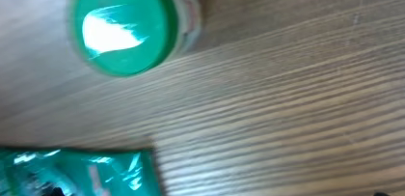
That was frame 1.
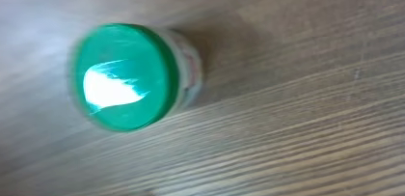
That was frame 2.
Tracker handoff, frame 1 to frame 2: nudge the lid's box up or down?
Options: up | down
down

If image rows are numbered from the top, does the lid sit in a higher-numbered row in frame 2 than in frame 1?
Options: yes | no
yes

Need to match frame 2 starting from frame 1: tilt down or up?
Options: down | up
up

